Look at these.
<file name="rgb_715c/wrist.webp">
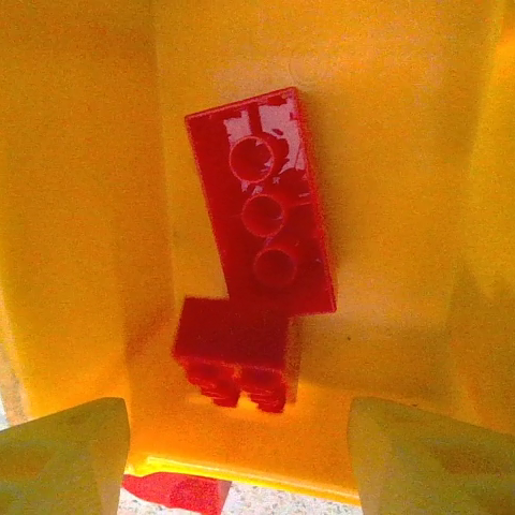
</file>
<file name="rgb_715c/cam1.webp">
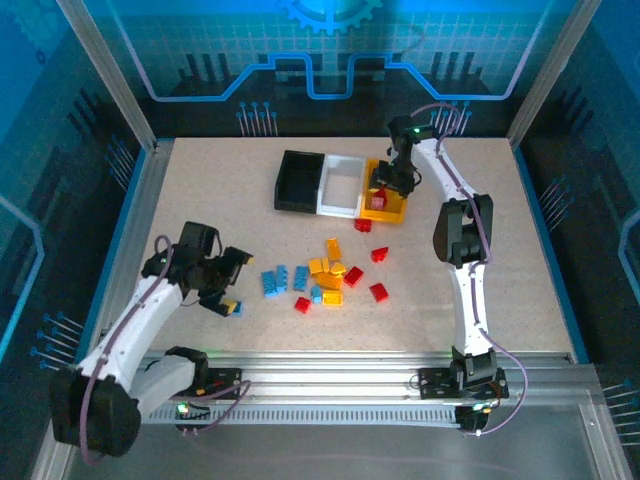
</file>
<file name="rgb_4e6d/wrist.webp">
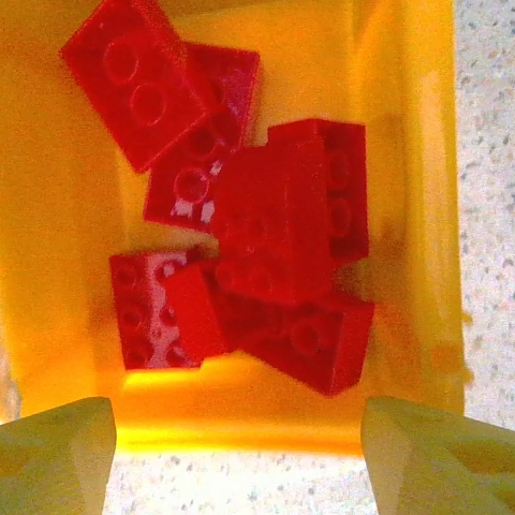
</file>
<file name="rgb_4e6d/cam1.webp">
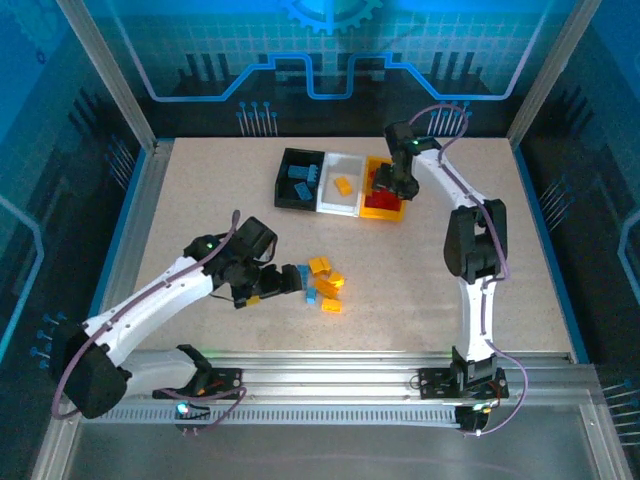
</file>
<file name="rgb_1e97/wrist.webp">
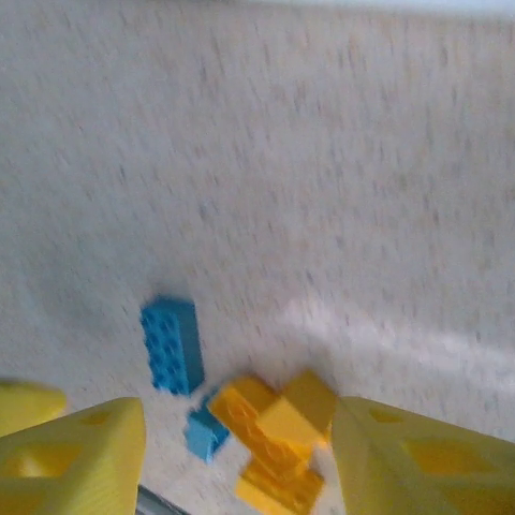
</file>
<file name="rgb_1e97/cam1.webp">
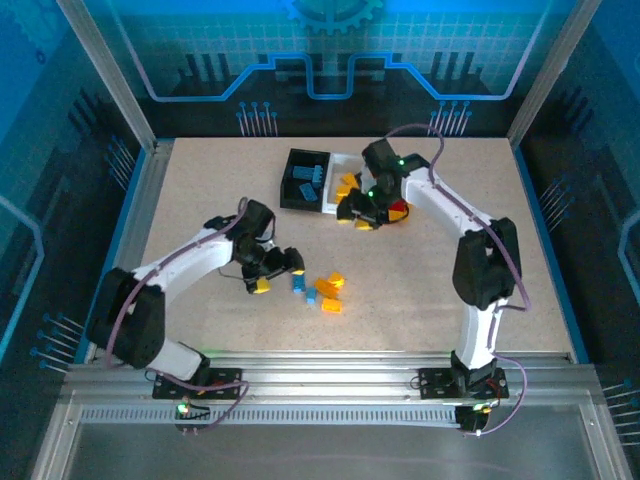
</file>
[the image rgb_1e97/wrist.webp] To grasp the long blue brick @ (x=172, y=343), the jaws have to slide left.
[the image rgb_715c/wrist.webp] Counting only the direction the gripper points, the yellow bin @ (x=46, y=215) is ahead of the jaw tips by 2 centimetres.
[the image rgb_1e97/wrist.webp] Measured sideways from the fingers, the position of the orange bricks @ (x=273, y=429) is 2 centimetres to the right.
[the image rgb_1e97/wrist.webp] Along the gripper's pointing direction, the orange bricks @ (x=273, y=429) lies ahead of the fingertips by 10 centimetres.
